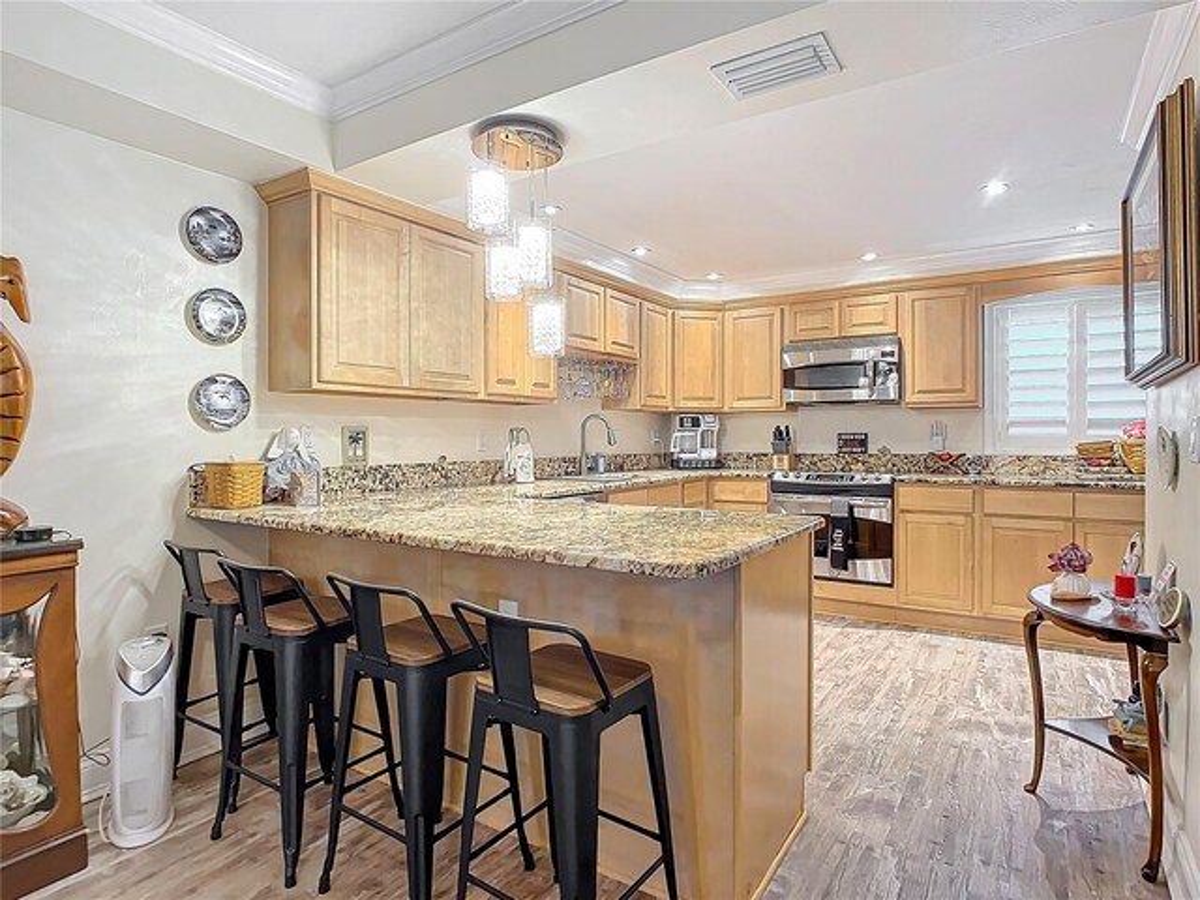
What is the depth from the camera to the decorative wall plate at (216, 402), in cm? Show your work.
Opposite edges: (188, 402), (251, 402)
Real size across the view ≈ 25.5 cm
Size in pixels = 251 − 188 = 63 px
Focal length ≈ 690 px
Distance from the camera = focal length × real size ÷ size in pixels = 690 × 25.5 ÷ 63 = 279.3 cm
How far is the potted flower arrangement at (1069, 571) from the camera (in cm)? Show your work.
Opposite edges: (1071, 541), (1071, 601)
Real size across the view ≈ 20.2 cm
Size in pixels = 601 − 541 = 60 px
Distance from the camera = focal length × real size ÷ size in pixels = 690 × 20.2 ÷ 60 = 232.3 cm
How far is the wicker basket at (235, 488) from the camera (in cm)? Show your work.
Opposite edges: (204, 484), (264, 484)
Real size across the view ≈ 22.9 cm
Size in pixels = 264 − 204 = 60 px
Distance from the camera = focal length × real size ÷ size in pixels = 690 × 22.9 ÷ 60 = 263.3 cm
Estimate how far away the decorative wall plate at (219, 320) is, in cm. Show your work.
Opposite edges: (184, 317), (247, 317)
Real size across the view ≈ 25.1 cm
Size in pixels = 247 − 184 = 63 px
Distance from the camera = focal length × real size ÷ size in pixels = 690 × 25.1 ÷ 63 = 274.9 cm
